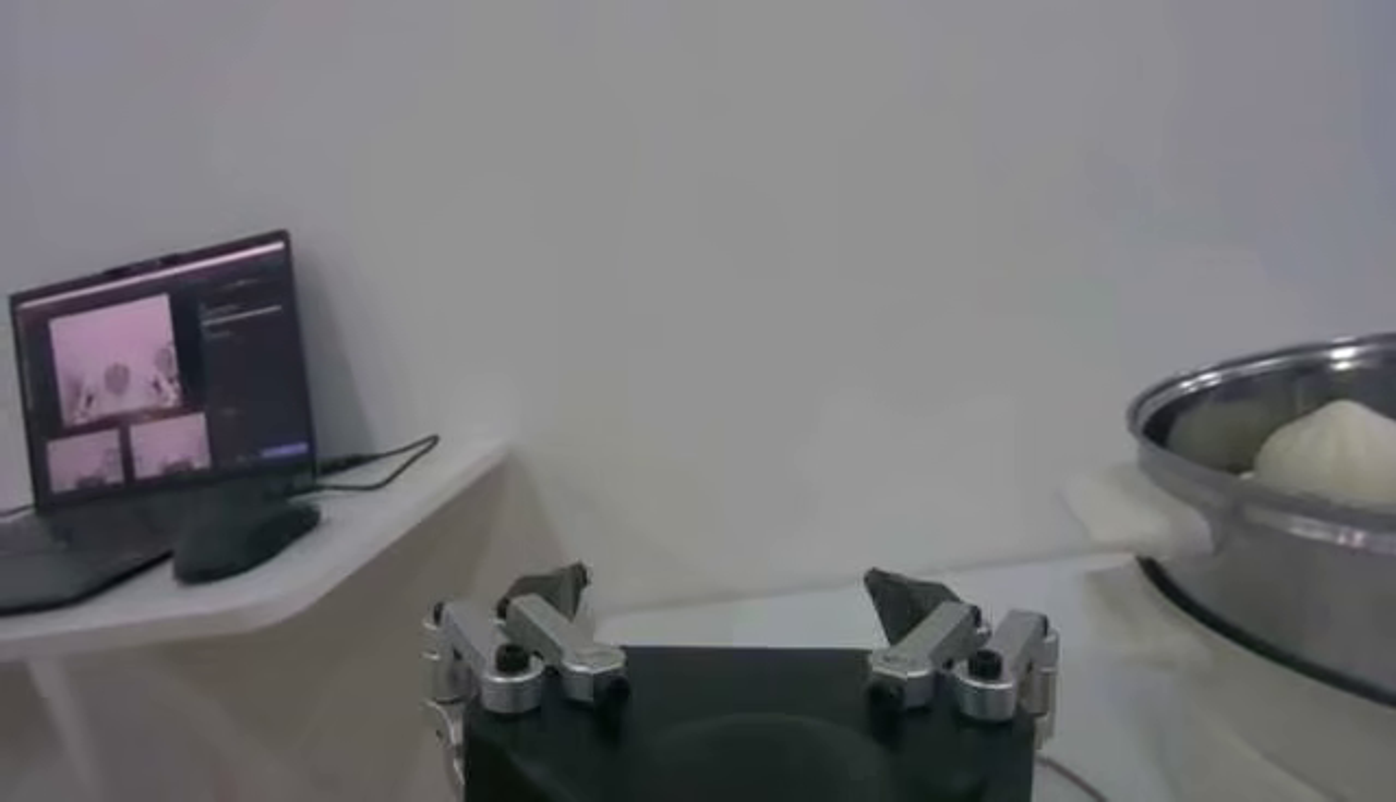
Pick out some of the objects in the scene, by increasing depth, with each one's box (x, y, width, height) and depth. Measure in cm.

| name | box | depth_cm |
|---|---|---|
| silver metal pot | [1128, 333, 268, 373] | 26.5 |
| black computer mouse | [172, 501, 149, 83] | 48.5 |
| black laptop | [0, 231, 316, 381] | 77.4 |

